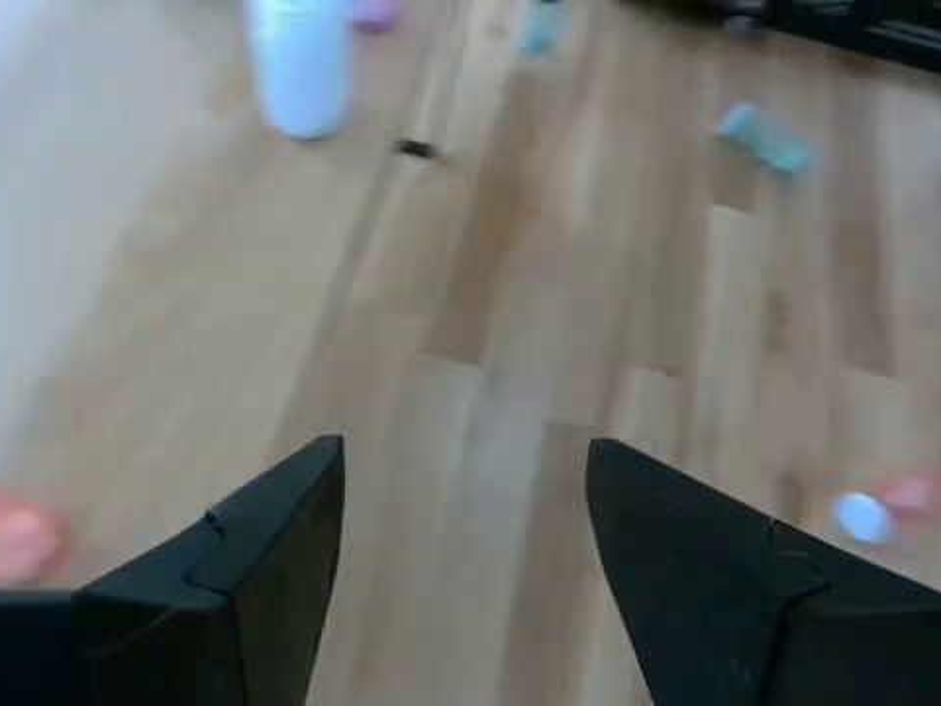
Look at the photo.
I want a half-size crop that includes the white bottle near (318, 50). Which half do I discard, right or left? Right.
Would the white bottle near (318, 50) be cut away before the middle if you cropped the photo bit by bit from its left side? Yes.
